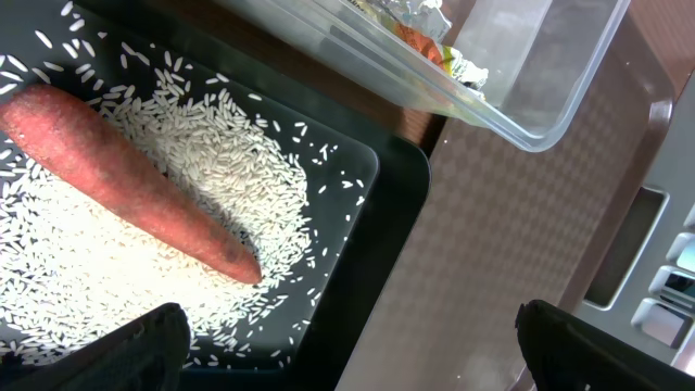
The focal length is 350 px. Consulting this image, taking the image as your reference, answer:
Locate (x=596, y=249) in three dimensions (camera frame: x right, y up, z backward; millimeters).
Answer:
(284, -61, -403)

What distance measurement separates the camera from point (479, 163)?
0.27m

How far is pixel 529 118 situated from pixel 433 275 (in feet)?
0.52

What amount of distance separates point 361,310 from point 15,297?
0.17 metres

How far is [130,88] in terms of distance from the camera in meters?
0.15

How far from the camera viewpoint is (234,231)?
195 millimetres

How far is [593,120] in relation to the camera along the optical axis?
329 millimetres

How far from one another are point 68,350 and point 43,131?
0.381ft

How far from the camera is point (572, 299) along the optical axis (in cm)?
40.9

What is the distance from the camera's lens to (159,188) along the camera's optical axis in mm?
152

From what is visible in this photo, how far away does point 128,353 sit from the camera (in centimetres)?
7.2

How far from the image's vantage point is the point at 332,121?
198 millimetres

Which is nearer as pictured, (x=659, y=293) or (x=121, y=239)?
(x=121, y=239)

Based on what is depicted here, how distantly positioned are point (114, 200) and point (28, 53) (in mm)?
65

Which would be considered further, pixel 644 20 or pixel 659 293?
pixel 659 293

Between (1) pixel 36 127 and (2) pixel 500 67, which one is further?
(2) pixel 500 67

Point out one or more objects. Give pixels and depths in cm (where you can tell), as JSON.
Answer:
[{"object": "clear tub", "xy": [543, 99]}, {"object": "black bin", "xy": [391, 206], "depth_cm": 22.2}, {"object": "carrot", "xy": [131, 185], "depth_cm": 14.3}, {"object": "large brown serving tray", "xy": [510, 239], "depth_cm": 32.2}]

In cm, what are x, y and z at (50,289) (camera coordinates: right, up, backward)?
(-14.0, -4.3, -16.3)
